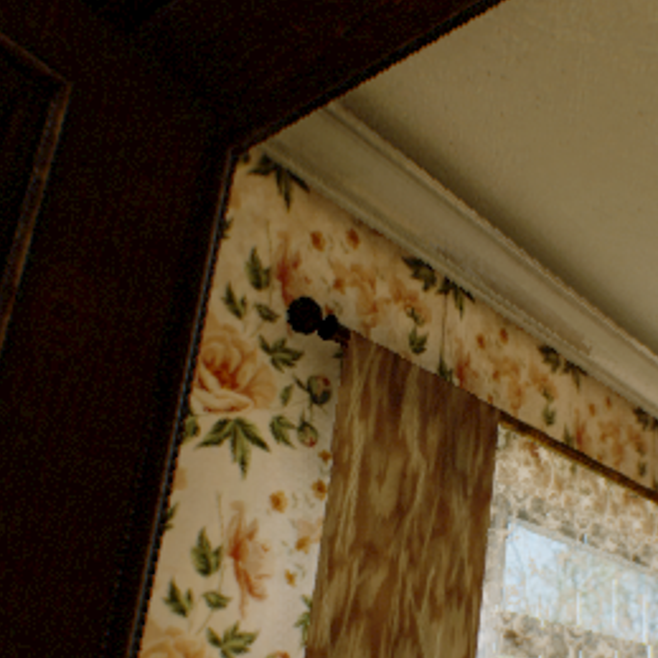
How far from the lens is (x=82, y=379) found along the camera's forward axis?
3.16ft

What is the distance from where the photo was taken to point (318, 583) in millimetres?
2139

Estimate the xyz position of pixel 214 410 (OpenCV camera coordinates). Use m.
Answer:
(-0.29, 0.23, 2.19)

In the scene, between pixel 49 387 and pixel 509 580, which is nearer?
pixel 49 387

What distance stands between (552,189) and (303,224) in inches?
34.5

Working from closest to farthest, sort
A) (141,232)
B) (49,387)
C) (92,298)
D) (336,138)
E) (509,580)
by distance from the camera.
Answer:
(49,387) < (92,298) < (141,232) < (336,138) < (509,580)

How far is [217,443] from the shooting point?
217cm

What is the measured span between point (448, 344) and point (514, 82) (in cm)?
91

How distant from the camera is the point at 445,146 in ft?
8.87

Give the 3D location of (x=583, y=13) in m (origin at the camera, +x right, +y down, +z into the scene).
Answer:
(0.66, -0.78, 2.14)

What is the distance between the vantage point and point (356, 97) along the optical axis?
2586 millimetres

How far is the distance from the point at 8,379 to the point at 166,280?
25cm

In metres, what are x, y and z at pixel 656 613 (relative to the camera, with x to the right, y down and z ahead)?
(27.08, 23.42, 61.28)

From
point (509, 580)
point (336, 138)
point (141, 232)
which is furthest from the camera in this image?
point (509, 580)

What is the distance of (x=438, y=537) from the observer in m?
2.49

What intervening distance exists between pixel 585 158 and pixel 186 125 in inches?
70.8

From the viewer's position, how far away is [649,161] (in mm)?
2572

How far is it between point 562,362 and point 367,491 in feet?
4.69

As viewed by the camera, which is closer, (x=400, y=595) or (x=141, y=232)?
(x=141, y=232)

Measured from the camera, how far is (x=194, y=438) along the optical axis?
213cm

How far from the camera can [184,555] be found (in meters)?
2.03

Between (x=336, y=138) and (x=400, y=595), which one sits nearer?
(x=400, y=595)

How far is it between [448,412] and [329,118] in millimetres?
969
